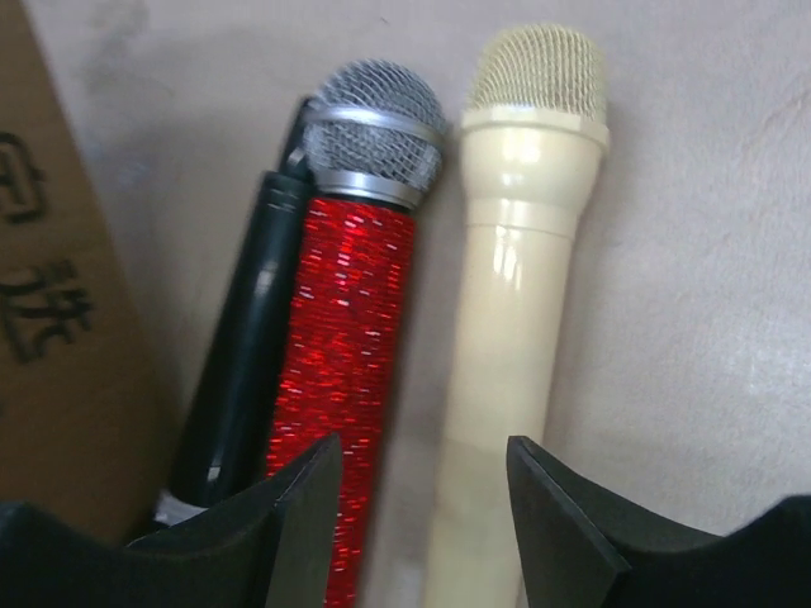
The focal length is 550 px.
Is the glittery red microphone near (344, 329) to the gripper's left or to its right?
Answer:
Left
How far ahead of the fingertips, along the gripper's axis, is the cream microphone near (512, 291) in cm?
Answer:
4.4 centimeters
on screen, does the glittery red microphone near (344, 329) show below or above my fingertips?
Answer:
Above
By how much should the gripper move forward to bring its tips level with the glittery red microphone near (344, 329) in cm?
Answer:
4.9 centimeters
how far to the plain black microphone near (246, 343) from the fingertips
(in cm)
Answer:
9.4 centimeters
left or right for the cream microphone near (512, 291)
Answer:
Right
